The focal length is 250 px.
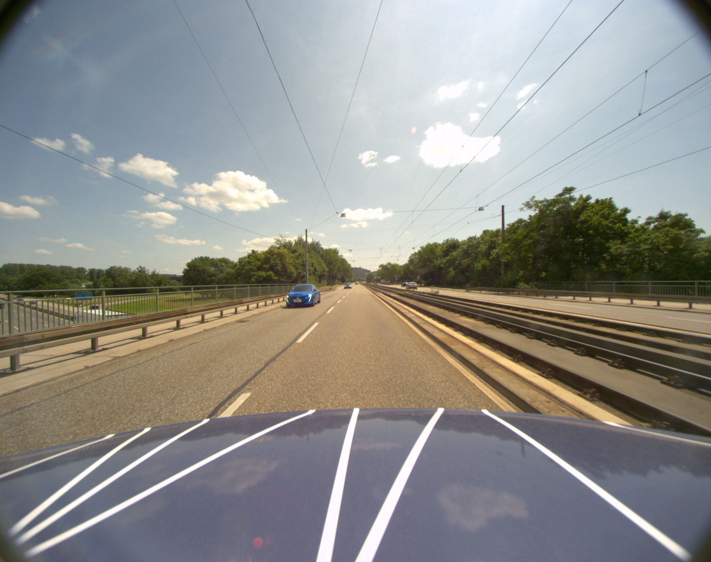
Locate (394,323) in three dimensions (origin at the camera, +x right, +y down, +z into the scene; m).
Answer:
(1.50, 1.57, 9.88)

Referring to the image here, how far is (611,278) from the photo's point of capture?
80.1 feet

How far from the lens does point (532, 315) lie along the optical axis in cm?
1082

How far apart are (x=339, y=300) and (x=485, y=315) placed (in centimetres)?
1266

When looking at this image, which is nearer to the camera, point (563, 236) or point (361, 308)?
point (361, 308)

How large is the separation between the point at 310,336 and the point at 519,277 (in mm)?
34130

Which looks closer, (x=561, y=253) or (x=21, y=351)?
(x=21, y=351)

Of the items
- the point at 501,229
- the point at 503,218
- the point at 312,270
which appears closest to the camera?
the point at 503,218

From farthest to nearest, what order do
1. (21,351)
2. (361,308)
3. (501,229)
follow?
1. (501,229)
2. (361,308)
3. (21,351)

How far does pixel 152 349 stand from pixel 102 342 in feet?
3.39

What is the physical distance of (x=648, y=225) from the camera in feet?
77.0

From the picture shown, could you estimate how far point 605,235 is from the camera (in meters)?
24.7

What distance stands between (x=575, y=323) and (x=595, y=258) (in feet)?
72.8

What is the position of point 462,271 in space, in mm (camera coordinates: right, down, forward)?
(22456, -2550, 53146)

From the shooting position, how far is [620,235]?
76.0 ft

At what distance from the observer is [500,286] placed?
123 ft

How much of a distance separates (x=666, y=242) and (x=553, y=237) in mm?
7889

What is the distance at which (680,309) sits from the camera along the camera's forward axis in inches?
531

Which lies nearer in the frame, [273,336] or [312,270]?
[273,336]

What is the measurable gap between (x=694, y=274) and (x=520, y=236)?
14819 mm

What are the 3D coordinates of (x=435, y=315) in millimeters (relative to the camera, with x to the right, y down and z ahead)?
(3794, 1517, 12036)

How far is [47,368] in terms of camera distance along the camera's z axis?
5032 millimetres

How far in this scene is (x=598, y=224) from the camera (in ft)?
76.6
